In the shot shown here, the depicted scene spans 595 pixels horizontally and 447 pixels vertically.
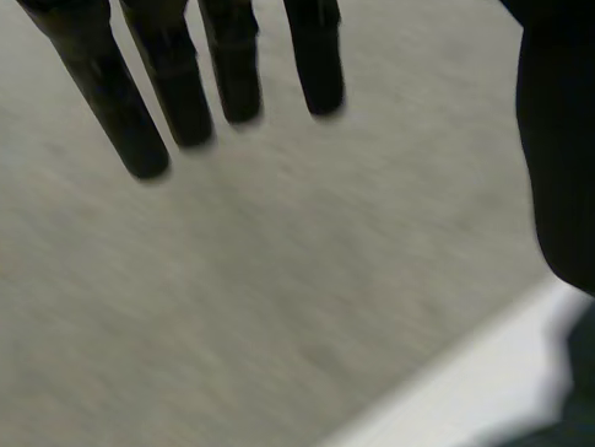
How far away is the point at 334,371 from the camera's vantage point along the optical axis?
0.636 meters

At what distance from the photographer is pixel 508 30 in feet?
2.720

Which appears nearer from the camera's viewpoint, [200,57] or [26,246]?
[26,246]

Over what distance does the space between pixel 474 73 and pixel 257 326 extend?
0.540 m

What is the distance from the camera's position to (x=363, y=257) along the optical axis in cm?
67.7

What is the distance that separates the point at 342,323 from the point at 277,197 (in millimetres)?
193

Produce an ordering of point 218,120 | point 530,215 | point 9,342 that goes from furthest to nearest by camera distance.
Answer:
point 530,215 → point 218,120 → point 9,342

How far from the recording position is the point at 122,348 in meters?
0.567

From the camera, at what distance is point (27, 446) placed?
523 millimetres

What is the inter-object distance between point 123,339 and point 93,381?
5.5cm

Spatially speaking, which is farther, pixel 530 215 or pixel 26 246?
pixel 530 215

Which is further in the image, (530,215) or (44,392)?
(530,215)

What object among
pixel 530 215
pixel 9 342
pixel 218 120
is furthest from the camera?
pixel 530 215

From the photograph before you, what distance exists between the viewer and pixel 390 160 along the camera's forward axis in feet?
2.352

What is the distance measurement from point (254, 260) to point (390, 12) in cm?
44.8

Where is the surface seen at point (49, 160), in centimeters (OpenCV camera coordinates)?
(-29.1, -7.4, 58.1)

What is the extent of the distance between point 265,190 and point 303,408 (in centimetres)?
29.1

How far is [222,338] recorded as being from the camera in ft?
1.976

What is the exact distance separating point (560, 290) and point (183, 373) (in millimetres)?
544

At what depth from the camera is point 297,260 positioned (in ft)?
2.127

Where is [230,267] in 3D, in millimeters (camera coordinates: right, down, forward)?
(-86, 57, 621)

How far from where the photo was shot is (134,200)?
23.66 inches

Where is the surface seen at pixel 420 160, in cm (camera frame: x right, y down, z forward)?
(18.7, -9.6, 73.2)
